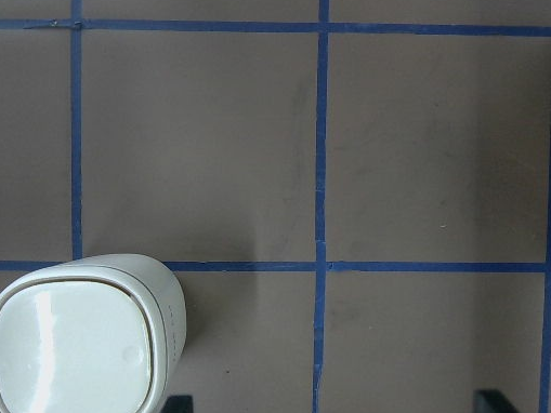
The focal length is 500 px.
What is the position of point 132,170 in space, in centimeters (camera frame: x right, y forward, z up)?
(-14.0, 50.1, 3.6)

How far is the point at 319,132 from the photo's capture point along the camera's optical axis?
19.53 inches

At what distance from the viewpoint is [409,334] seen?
0.50 meters

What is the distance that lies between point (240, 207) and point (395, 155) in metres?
0.16

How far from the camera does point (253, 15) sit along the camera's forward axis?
1.618ft

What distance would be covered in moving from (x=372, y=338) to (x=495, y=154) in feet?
0.73

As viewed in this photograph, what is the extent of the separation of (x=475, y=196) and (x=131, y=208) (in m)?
0.34

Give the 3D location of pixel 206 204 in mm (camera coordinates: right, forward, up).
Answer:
(-69, 501, 1)

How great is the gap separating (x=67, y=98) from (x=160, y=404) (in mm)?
318

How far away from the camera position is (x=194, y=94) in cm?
49.7

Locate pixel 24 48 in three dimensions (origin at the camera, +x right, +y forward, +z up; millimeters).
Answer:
(-242, 498, 153)

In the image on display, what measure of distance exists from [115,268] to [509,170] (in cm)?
38.2

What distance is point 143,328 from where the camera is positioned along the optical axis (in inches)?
14.49

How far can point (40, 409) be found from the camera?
1.220 ft

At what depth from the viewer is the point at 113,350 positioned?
0.37 metres

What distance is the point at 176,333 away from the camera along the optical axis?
0.43 meters

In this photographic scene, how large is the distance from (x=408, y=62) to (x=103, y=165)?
0.32m

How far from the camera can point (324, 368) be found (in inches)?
19.87
